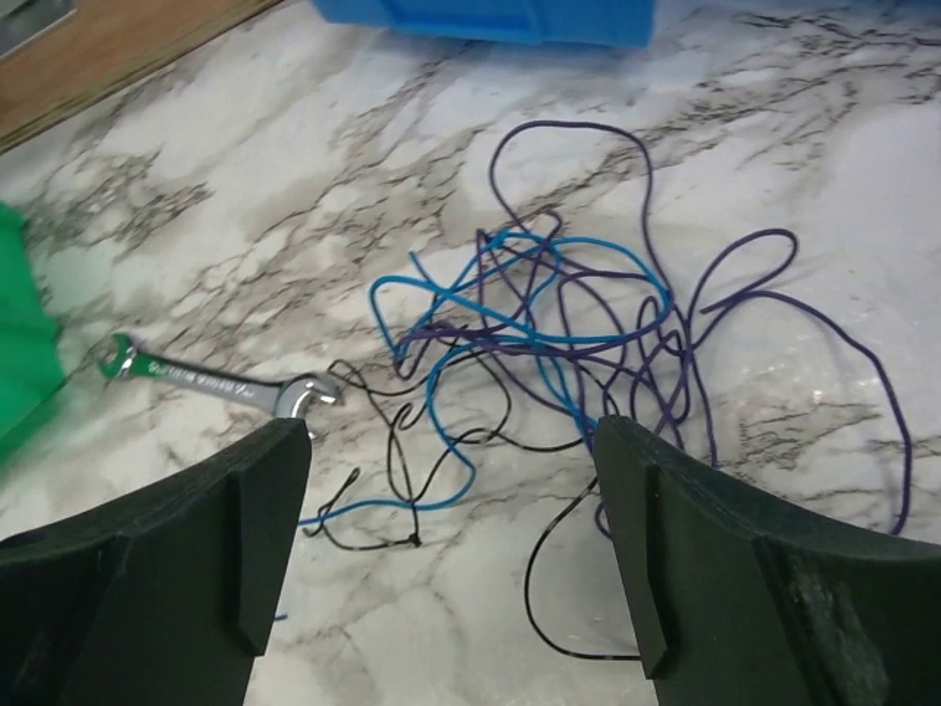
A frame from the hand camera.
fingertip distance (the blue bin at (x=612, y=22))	6 inches
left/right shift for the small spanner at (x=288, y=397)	Left by 3 inches
